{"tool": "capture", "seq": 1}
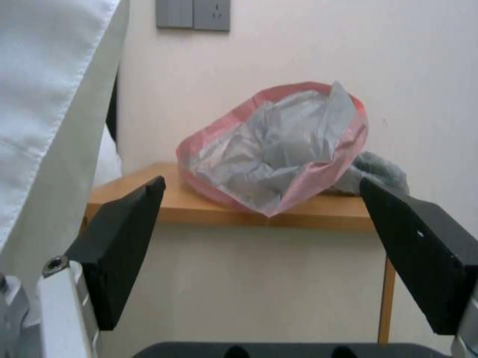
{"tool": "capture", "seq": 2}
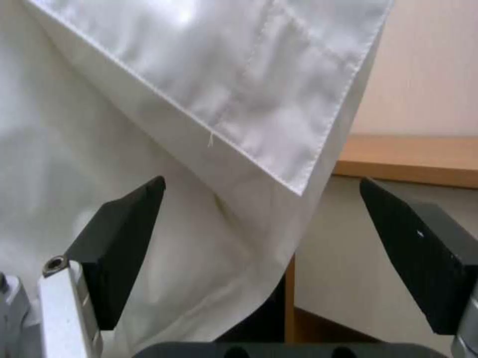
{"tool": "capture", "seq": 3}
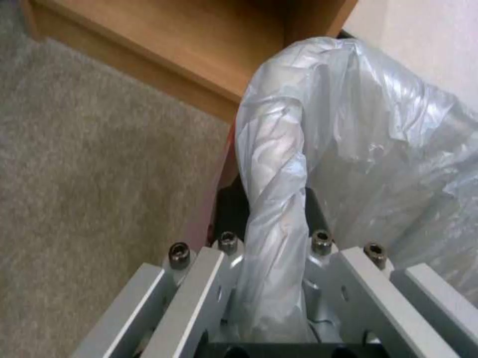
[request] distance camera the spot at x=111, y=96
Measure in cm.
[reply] 37.0cm
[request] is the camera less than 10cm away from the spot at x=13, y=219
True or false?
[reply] False
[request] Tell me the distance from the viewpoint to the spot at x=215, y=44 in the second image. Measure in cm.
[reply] 9.0cm
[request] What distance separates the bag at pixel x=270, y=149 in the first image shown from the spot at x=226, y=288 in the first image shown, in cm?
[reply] 13.4cm
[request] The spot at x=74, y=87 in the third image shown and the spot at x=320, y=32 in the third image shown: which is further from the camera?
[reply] The spot at x=74, y=87 in the third image shown
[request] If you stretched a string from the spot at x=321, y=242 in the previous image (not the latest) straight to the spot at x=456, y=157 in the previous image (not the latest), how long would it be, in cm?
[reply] 15.6cm
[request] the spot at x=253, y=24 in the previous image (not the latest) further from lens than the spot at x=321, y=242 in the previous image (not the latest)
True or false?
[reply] False
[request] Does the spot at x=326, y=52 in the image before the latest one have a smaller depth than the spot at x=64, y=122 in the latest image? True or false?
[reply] True
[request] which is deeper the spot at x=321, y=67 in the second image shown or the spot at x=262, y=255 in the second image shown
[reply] The spot at x=262, y=255 in the second image shown
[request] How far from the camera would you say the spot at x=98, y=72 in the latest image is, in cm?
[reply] 37.2cm
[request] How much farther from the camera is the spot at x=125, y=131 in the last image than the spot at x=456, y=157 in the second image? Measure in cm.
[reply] 10.4cm
